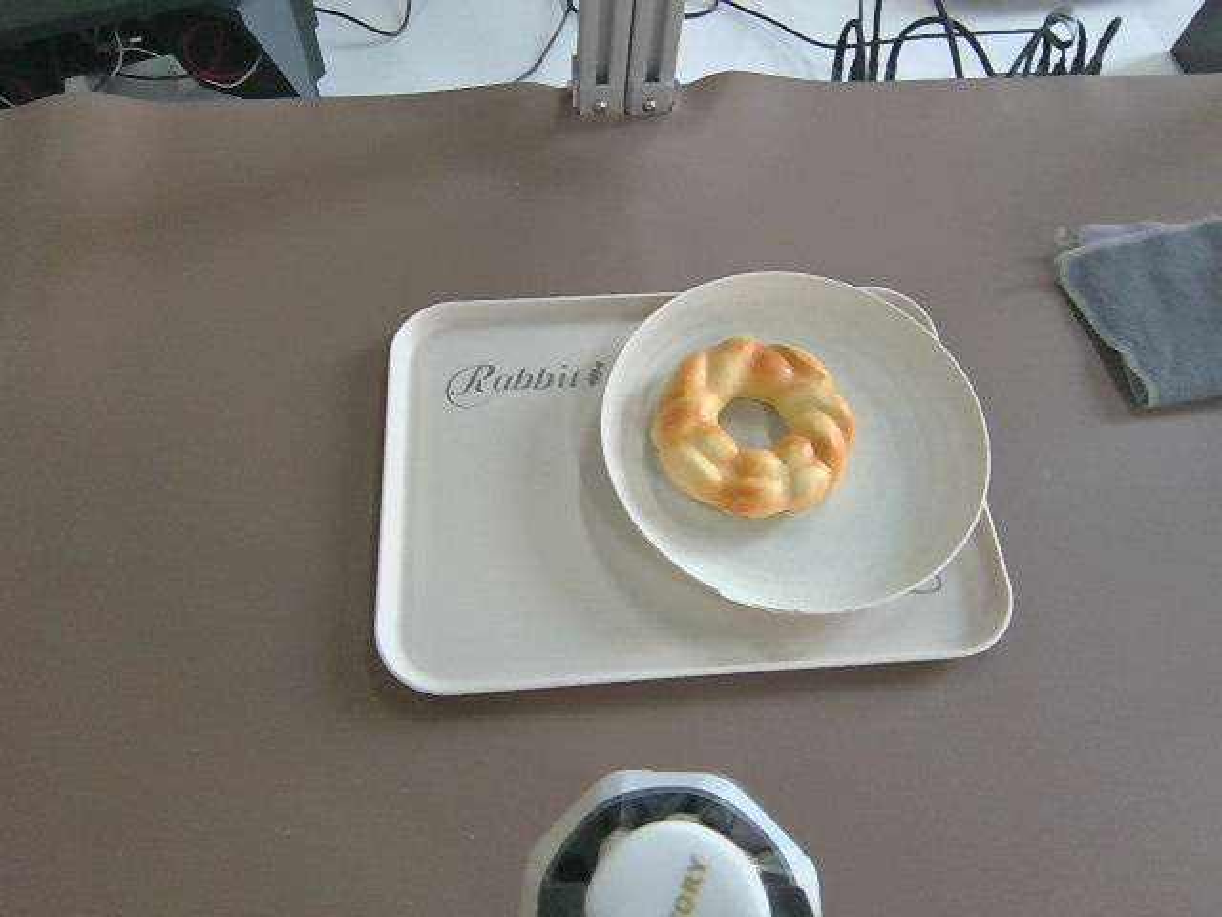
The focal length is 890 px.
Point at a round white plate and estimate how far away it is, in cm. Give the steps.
Pixel: (905, 505)
Opposite edges: (604, 443), (988, 443)
Size in the image = 988 − 604 = 384 px
True size ≈ 19.8 cm
Distance from the camera = focal length × true size ÷ size in the image = 890 × 19.8 ÷ 384 = 45.9 cm
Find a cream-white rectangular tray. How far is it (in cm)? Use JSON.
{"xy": [520, 581], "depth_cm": 43.8}
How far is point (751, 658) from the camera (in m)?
0.425
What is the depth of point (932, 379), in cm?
48.3
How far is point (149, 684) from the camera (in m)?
0.407
